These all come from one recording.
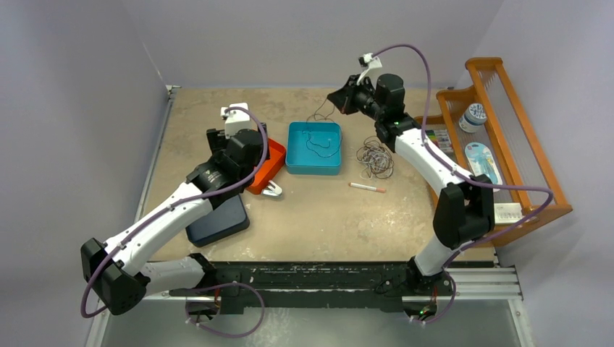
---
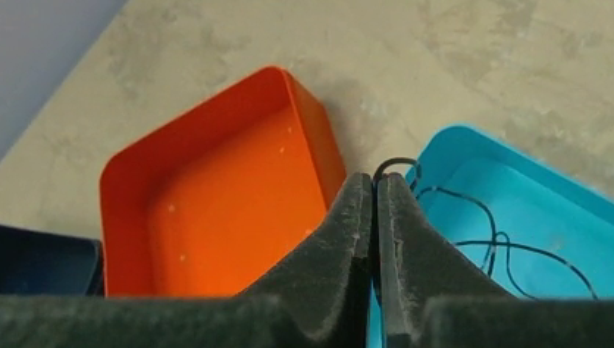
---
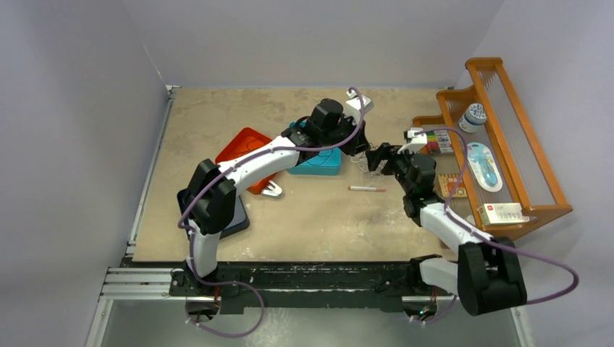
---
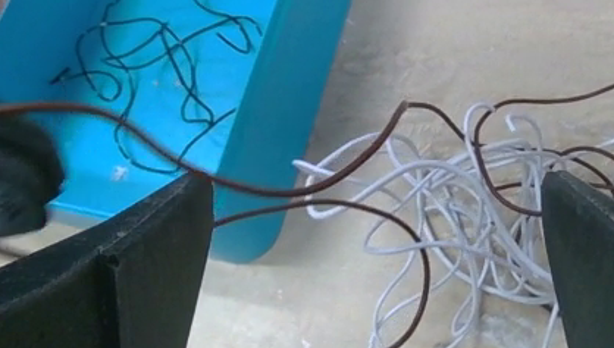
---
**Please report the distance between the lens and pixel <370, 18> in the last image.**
Around 34.1 centimetres

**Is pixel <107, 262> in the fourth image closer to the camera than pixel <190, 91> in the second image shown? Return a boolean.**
True

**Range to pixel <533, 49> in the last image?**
Around 29.4 centimetres

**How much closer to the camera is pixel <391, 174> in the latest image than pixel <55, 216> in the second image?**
34.3 centimetres

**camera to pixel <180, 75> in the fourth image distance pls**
Around 37.8 centimetres

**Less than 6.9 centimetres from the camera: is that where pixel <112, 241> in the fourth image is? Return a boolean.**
False

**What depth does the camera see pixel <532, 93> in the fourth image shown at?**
Around 28.7 centimetres

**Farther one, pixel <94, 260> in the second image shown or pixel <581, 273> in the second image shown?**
Pixel <94, 260> in the second image shown

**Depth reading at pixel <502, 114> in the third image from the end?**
Around 44.3 centimetres

